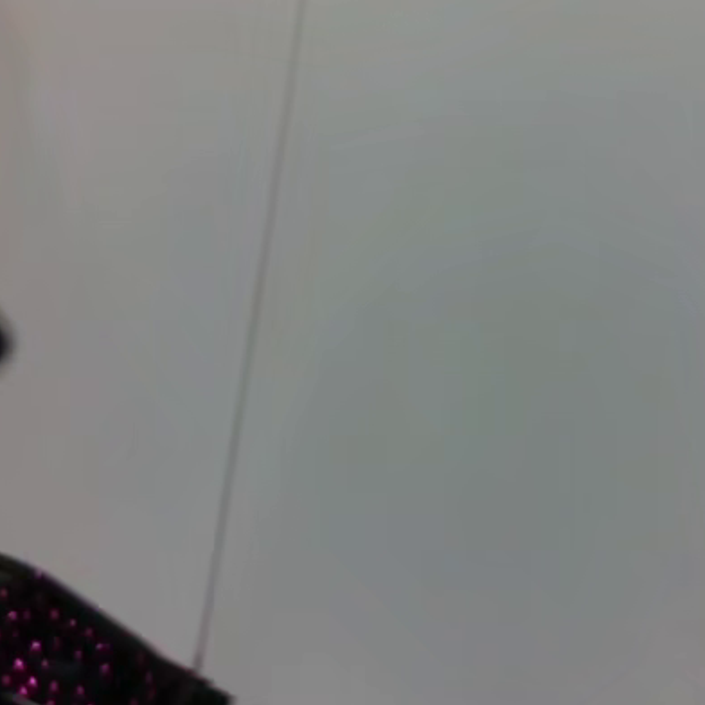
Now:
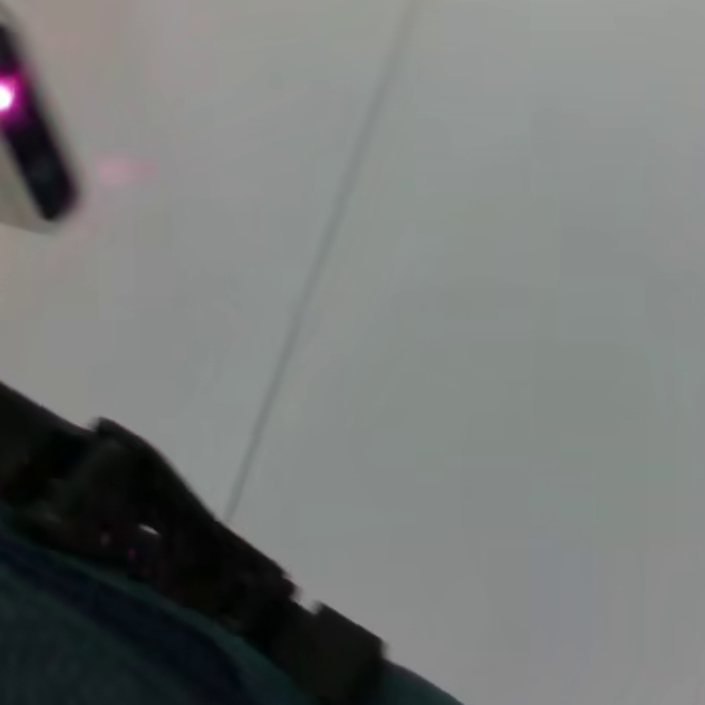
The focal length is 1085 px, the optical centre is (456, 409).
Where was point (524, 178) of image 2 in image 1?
[444, 236]
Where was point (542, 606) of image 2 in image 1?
[533, 648]
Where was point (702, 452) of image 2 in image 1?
[654, 470]
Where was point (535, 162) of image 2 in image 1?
[451, 219]
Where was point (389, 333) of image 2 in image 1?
[345, 407]
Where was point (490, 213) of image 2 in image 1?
[418, 274]
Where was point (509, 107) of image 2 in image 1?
[419, 170]
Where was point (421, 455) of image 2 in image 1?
[395, 520]
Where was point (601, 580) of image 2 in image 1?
[583, 612]
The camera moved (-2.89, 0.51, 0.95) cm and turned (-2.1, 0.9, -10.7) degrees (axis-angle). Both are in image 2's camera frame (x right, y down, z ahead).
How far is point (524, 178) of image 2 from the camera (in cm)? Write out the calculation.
Same point in image 1: (444, 236)
Lens distortion: small
Corrected for the turn = (444, 236) rotated by (2.1, -0.9, 10.7) degrees = (463, 194)
Disparity in x = 463 - 524 = -61 px
Pixels from centre = 463 - 456 = 7 px
Depth = (focal length * move right - pixels from centre * move ahead) / disparity = (1085 * (-2.89) - 7 * 0.95) / (-61) = (-3135.65 - 6.65) / (-61) = -3142.3 / (-61) = 51.5 cm
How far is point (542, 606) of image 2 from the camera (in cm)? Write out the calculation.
Same point in image 1: (533, 648)
Lens distortion: small
Corrected for the turn = (533, 648) rotated by (2.1, -0.9, 10.7) degrees = (474, 615)
Disparity in x = 474 - 542 = -68 px
Pixels from centre = 474 - 456 = 18 px
Depth = (focal length * move right - pixels from centre * move ahead) / disparity = (1085 * (-2.89) - 18 * 0.95) / (-68) = (-3135.65 - 17.1) / (-68) = -3152.75 / (-68) = 46.4 cm
